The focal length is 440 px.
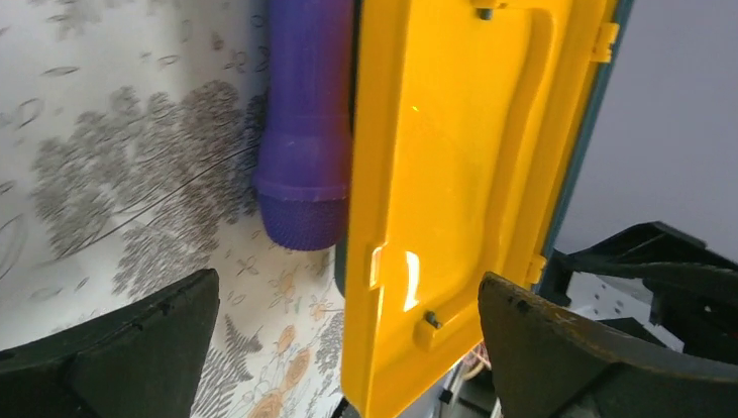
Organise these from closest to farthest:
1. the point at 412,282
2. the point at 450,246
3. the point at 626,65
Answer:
1. the point at 412,282
2. the point at 450,246
3. the point at 626,65

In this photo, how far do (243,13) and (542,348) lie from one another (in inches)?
6.35

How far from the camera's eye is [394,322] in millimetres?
227

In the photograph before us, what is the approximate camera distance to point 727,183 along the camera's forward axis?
2.285 ft

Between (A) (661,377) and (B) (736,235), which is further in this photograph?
(B) (736,235)

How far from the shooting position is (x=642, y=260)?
330 millimetres

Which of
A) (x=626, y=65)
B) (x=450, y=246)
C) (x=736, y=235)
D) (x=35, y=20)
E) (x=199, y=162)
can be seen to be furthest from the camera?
(x=736, y=235)

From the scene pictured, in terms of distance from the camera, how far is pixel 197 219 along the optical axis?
0.182 metres

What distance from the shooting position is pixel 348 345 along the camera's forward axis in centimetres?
18.7

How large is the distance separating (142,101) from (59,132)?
0.097 feet

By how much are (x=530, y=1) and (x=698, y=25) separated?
0.541m

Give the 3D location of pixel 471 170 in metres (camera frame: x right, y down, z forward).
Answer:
(0.057, -0.021, 0.245)

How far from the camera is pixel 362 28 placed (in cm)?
13.7

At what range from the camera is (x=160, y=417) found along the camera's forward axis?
100 millimetres

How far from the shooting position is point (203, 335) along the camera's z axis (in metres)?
0.131

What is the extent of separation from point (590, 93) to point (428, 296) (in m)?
0.154

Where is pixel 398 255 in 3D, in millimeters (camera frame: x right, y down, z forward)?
(14, 23, 210)

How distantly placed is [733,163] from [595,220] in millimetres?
229

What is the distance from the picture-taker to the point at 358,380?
0.631 feet

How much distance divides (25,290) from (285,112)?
10.8 cm

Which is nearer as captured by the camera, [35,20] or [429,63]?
[35,20]

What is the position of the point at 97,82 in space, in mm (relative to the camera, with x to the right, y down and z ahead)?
(-84, -39, 131)
